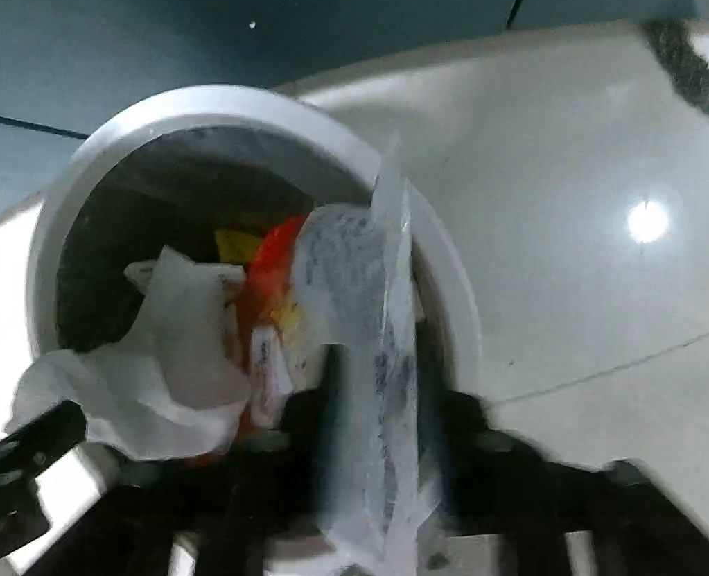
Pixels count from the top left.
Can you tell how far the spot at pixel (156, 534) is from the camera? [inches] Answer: about 2.5in
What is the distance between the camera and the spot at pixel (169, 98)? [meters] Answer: about 0.152m
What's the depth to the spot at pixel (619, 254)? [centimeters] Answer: about 37.8cm
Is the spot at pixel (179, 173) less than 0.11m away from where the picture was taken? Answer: no
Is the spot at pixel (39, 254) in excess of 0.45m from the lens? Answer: no
